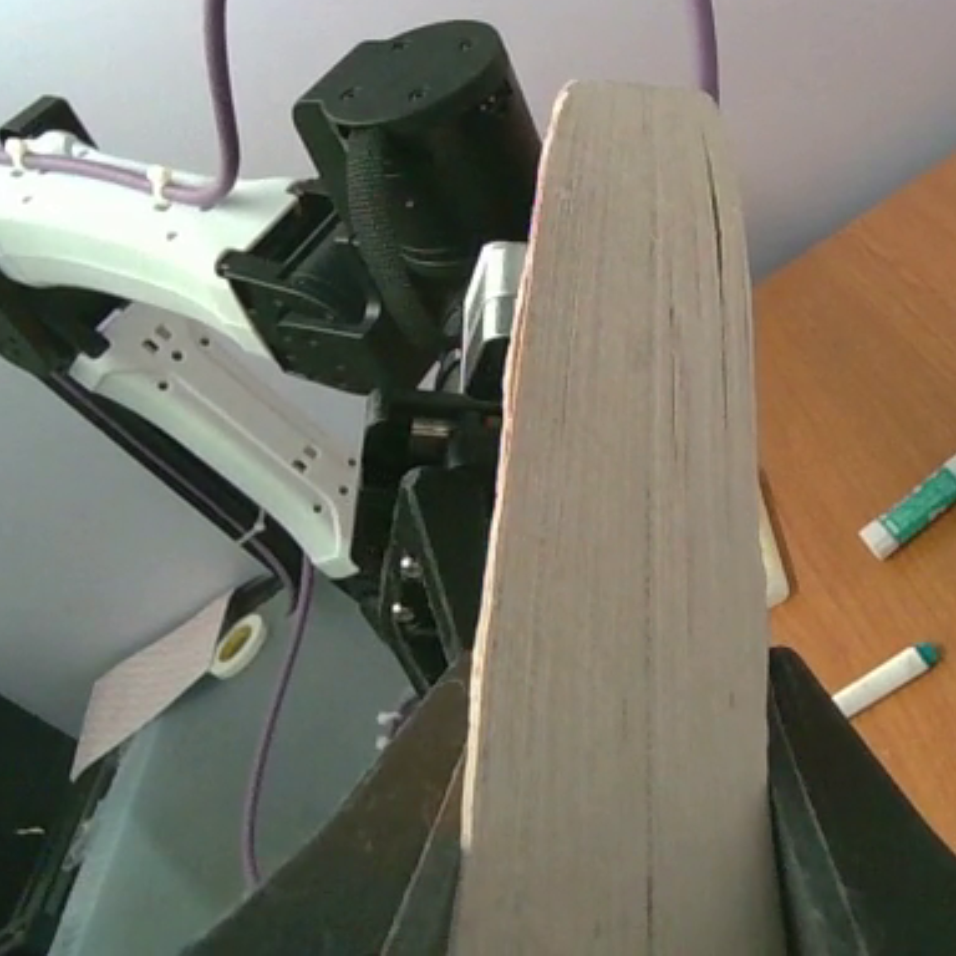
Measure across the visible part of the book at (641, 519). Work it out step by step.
Physical span ≈ 2.0 cm
Edge pixels: (494, 519), (758, 519)
Span in pixels = 758 - 494 = 264 px
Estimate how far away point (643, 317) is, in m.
0.086
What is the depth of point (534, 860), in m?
0.060
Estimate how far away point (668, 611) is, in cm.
7.1
